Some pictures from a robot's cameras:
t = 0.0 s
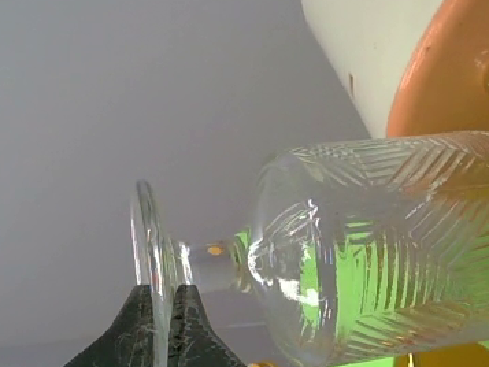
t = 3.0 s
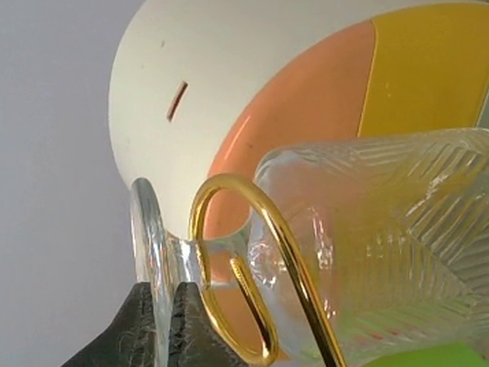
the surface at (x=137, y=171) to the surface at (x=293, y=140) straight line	0.126 m.
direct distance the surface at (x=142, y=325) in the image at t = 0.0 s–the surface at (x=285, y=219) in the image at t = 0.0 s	0.056 m.
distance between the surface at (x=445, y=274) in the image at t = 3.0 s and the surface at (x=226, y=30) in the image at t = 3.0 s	0.174 m.
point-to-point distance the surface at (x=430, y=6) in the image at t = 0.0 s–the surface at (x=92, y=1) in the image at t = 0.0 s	0.321 m.
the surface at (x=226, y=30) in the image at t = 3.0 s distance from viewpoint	0.277 m.
